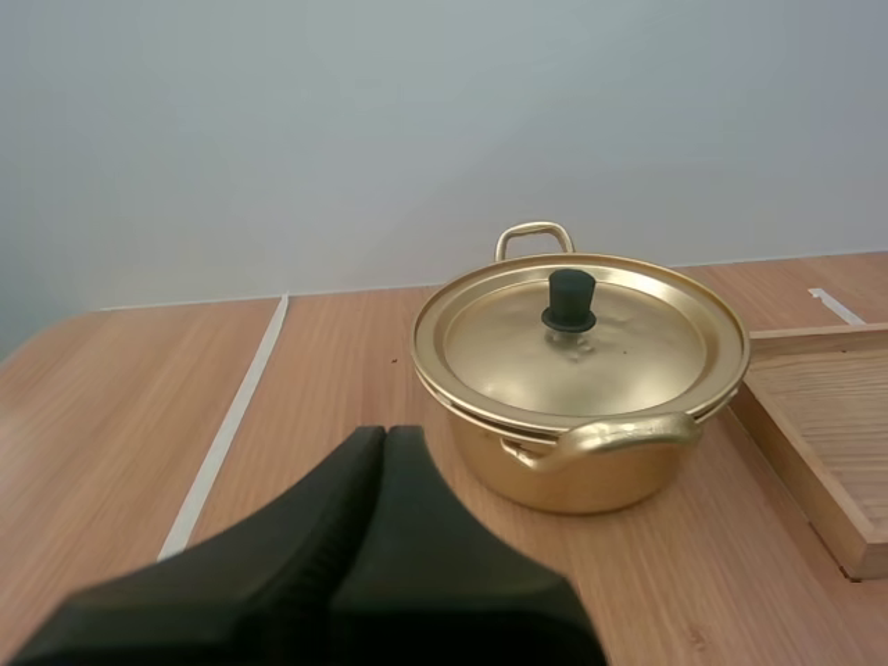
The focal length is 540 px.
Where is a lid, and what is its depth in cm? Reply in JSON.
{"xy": [514, 347], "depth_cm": 27.7}
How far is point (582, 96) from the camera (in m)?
0.414
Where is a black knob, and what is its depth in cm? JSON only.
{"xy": [572, 287], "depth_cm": 26.7}
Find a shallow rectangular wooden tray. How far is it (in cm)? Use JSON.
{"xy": [812, 398], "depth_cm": 31.8}
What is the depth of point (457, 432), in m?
0.280
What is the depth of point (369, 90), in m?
0.405
